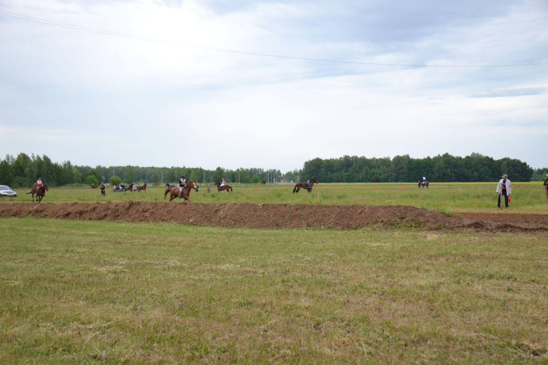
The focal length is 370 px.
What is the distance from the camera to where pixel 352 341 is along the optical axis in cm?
436

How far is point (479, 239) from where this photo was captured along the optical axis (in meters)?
11.1

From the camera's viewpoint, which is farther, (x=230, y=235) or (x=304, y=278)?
(x=230, y=235)

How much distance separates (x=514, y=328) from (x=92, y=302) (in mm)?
5817

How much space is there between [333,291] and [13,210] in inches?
916

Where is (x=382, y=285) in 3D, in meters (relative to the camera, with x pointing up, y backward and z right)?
(-1.78, -6.47, 1.89)

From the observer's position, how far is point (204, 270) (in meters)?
7.73

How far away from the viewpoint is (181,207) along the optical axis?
18.7 meters

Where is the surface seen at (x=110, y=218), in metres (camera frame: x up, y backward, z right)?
(-1.85, -19.39, -8.50)

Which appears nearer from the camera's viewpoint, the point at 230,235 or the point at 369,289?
the point at 369,289

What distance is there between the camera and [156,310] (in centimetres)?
527

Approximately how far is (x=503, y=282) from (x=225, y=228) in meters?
10.7

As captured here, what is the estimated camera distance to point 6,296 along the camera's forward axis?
232 inches

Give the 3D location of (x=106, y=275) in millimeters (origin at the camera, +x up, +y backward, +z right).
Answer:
(-1825, -7332, -3283)

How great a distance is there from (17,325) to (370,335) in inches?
175

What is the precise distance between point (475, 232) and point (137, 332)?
11.4 m

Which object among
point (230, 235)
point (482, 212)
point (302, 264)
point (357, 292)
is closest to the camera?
point (357, 292)

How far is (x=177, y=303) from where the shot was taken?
555 centimetres

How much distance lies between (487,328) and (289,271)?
3.75 metres

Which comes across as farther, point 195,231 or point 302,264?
point 195,231

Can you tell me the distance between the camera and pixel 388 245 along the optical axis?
10.6m

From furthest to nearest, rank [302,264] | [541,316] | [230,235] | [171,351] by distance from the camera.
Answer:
[230,235], [302,264], [541,316], [171,351]

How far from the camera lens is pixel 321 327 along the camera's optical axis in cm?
476
